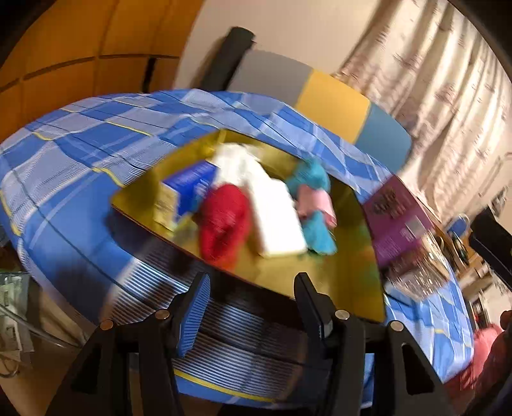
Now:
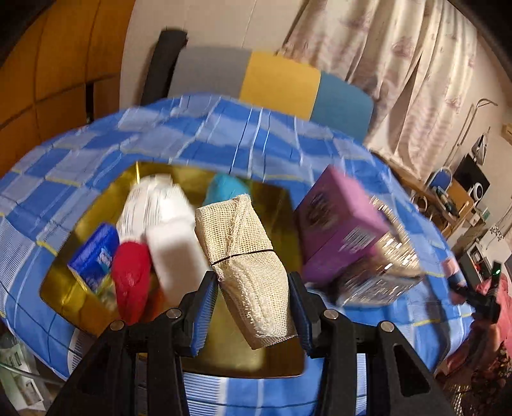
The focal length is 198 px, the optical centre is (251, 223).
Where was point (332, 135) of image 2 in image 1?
[372, 162]
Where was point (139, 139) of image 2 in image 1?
[209, 116]
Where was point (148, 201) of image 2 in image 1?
[242, 161]
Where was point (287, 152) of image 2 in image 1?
[337, 165]
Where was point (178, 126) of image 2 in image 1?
[244, 116]
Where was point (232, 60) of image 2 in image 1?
[294, 72]
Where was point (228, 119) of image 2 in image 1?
[290, 124]
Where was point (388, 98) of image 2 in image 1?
[425, 139]
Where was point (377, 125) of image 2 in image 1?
[411, 162]
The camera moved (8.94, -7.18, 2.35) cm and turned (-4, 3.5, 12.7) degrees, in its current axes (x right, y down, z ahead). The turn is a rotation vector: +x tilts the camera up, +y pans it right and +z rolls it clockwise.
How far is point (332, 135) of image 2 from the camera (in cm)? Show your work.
In image 1: (372, 162)
Lens distortion: too large to triangulate
Depth by eye ≈ 78.1 cm
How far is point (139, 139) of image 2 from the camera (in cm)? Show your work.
In image 1: (209, 116)
Lens distortion: too large to triangulate
Depth by eye ≈ 43.6 cm
